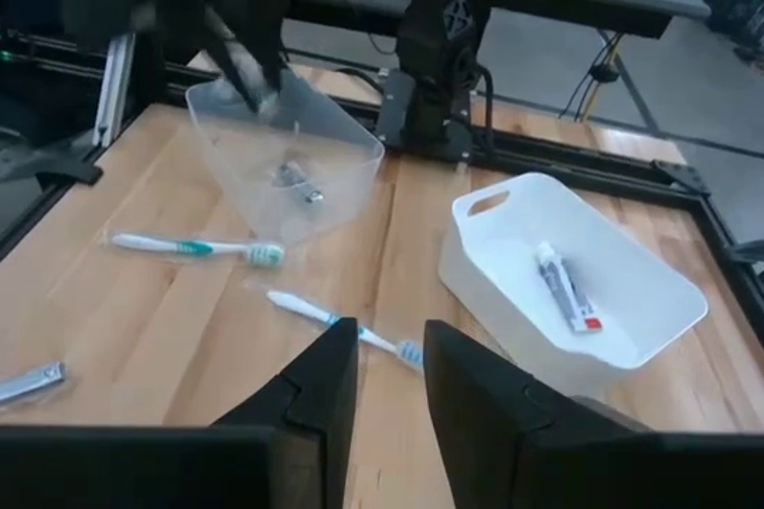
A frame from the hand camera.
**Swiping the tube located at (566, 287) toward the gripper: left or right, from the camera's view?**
left

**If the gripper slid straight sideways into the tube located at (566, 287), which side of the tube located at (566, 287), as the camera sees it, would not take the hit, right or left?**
right

